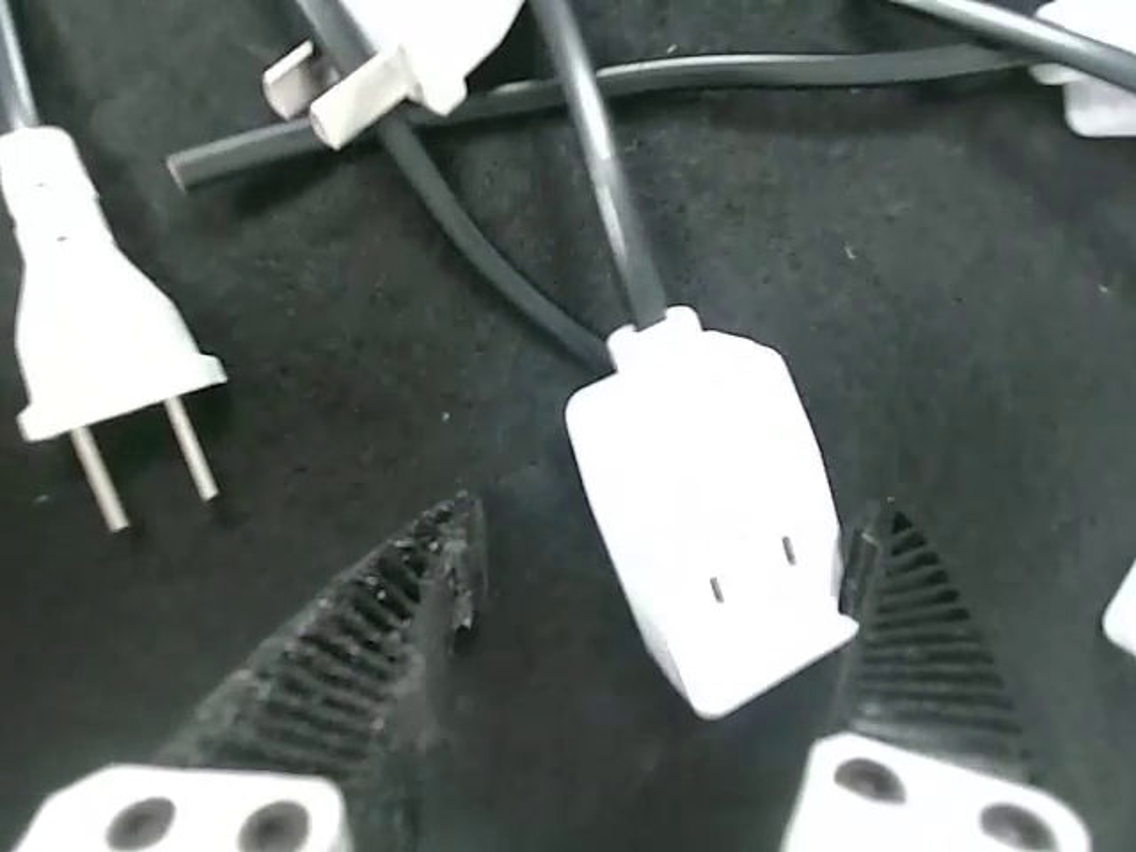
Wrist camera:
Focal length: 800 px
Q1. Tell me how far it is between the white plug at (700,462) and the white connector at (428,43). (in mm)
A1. 65 millimetres

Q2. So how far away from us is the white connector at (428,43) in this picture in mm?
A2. 104 millimetres

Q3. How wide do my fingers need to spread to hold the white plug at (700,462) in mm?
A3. 32 millimetres

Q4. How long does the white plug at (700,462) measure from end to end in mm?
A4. 53 millimetres

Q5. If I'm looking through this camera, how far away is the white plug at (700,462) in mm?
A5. 106 millimetres

